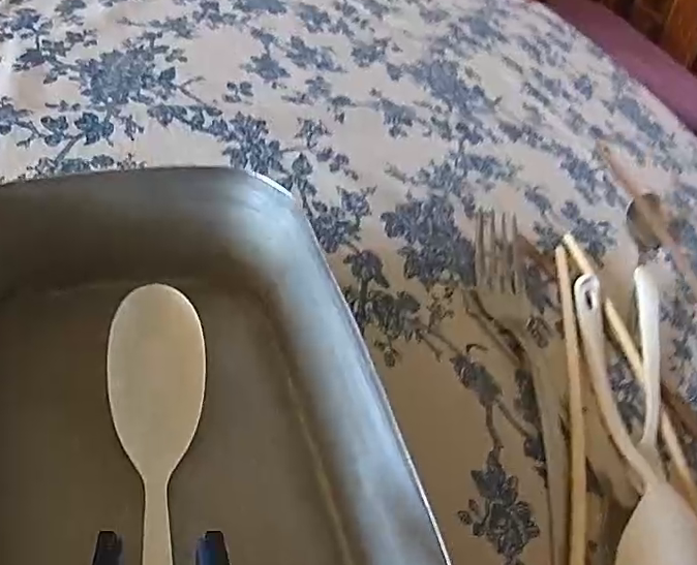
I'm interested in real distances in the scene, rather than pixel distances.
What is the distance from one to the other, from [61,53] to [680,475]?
42.4 cm

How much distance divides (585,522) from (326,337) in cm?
12.5

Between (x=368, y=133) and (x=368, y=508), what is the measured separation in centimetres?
24.6

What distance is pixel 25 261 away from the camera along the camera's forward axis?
0.664 feet

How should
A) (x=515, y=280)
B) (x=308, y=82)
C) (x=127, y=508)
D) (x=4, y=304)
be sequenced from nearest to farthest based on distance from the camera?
1. (x=127, y=508)
2. (x=4, y=304)
3. (x=515, y=280)
4. (x=308, y=82)

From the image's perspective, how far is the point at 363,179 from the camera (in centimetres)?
33.3

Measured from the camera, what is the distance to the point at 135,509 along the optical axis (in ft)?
0.571

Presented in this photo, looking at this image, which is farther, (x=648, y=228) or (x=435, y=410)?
(x=648, y=228)

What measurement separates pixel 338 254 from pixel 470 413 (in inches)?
3.58

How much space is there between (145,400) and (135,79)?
246 mm

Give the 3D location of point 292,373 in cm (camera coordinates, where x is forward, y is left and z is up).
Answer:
(22.5, 2.0, -3.2)

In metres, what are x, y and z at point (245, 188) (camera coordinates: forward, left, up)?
(0.218, 0.034, 0.033)

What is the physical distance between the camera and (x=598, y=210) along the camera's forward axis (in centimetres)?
39.0

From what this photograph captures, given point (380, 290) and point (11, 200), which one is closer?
point (11, 200)

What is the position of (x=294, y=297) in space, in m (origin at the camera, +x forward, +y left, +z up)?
(0.221, 0.019, -0.005)

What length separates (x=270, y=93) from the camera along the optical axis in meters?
0.379

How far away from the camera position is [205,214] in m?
0.221

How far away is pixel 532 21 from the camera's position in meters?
0.688

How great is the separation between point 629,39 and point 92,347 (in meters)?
1.347

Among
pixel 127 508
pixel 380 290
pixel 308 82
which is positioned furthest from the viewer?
pixel 308 82

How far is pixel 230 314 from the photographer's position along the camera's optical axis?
23.7 centimetres

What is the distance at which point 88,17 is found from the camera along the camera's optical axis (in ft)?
1.378

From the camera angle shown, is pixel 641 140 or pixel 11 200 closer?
pixel 11 200
